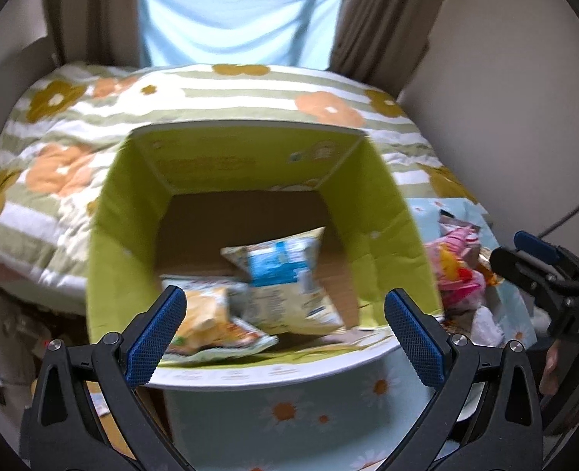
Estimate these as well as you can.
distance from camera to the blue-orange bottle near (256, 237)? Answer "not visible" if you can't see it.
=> not visible
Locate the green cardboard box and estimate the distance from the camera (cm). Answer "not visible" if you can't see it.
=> (112, 232), 18.7 cm
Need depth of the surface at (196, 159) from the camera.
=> approximately 27.3 cm
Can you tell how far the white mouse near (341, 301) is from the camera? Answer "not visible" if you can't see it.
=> not visible
